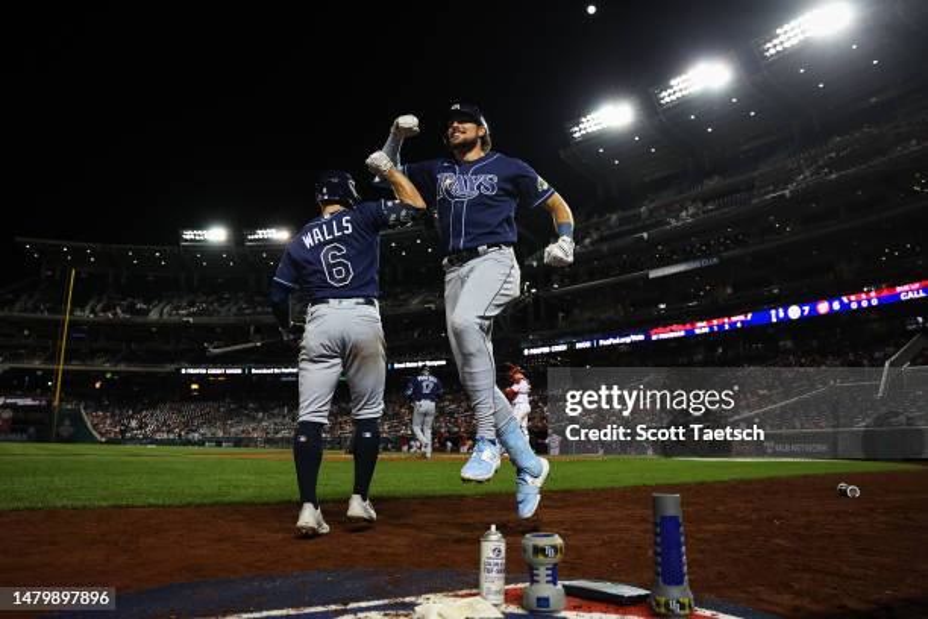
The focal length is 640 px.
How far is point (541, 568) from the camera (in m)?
2.059
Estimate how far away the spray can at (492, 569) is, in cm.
215.8
